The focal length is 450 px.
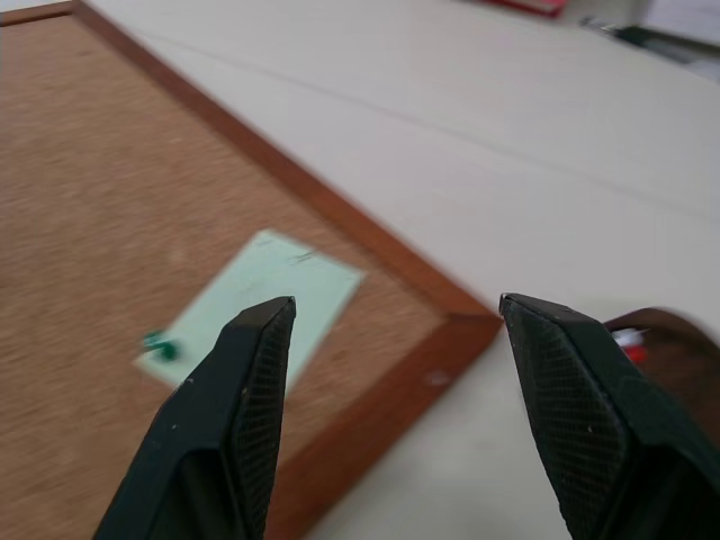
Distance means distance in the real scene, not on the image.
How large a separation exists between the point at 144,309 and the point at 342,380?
0.259ft

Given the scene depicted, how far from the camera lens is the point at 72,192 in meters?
0.202

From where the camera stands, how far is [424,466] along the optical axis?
0.146m

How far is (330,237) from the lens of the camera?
0.201 meters

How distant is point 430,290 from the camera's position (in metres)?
0.185

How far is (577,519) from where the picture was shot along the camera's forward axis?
0.069m

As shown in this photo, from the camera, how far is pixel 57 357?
0.494 ft

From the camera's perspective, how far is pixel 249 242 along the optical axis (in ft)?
0.635

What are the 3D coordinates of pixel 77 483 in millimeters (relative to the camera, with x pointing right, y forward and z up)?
(-80, 126, -61)

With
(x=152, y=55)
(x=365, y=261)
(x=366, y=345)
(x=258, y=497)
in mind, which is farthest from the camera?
(x=152, y=55)

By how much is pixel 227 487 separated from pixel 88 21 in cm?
37.1

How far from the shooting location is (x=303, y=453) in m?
0.138

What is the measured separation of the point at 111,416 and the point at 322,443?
2.64 inches

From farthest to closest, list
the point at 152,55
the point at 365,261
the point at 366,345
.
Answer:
1. the point at 152,55
2. the point at 365,261
3. the point at 366,345

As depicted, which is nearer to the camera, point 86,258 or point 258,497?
point 258,497

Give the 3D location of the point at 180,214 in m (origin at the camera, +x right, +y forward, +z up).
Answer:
(-0.078, 0.201, 0.025)

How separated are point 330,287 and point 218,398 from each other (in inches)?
4.72

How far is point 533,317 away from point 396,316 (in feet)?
0.306

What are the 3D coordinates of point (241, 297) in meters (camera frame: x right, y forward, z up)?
(-0.044, 0.175, -0.011)

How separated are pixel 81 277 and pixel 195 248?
44mm

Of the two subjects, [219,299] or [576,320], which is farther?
[219,299]

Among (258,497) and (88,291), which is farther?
(88,291)

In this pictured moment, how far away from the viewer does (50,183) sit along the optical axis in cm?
20.4
